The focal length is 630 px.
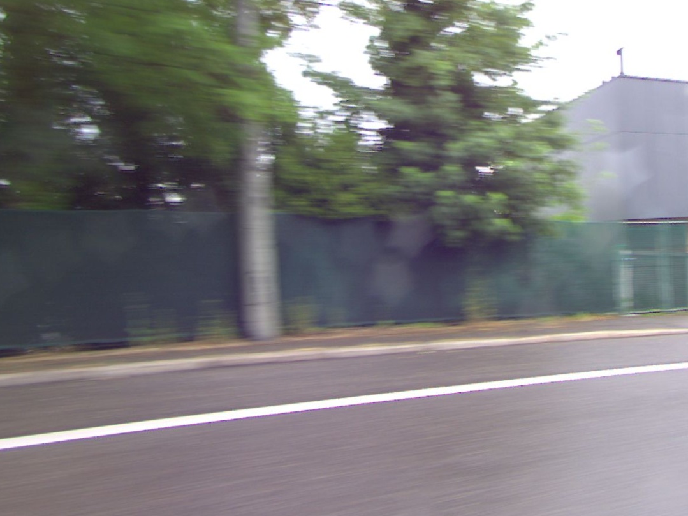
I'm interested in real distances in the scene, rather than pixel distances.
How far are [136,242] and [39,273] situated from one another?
1198 mm

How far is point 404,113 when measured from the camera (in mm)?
9845

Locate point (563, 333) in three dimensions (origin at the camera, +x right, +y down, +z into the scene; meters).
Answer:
(3.38, 1.12, 9.37)

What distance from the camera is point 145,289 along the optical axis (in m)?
8.92

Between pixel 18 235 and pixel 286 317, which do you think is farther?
pixel 286 317

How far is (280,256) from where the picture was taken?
380 inches

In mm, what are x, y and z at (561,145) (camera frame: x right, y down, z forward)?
(3753, -1873, 10481)

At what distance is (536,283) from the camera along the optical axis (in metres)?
11.2

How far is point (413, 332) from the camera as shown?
909 centimetres

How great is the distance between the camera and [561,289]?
446 inches

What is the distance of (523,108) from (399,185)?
244cm

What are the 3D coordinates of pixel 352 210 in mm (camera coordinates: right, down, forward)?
(161, -727, 10005)

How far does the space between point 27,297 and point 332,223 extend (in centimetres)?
421

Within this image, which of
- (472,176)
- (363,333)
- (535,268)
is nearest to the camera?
(363,333)

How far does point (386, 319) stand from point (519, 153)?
370 centimetres

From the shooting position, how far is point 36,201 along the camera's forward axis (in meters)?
8.61

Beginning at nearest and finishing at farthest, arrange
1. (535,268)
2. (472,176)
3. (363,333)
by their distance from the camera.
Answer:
1. (363,333)
2. (472,176)
3. (535,268)

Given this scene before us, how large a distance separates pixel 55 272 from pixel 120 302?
2.85ft

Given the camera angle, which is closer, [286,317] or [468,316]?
[286,317]

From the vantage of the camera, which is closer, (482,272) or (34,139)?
(34,139)

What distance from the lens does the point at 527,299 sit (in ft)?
36.5

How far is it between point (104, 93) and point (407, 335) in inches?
262

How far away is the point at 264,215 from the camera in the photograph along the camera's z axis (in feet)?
31.2
